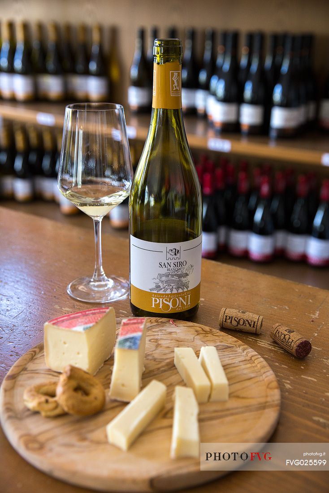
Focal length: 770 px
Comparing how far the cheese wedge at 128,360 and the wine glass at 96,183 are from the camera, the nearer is the cheese wedge.
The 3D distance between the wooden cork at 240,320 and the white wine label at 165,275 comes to 9.6 centimeters.
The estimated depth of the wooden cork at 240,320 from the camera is 80.5 centimeters.
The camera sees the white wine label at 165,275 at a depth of 78.0 centimeters.
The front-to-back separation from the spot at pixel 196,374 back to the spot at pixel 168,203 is 16.3 centimeters.
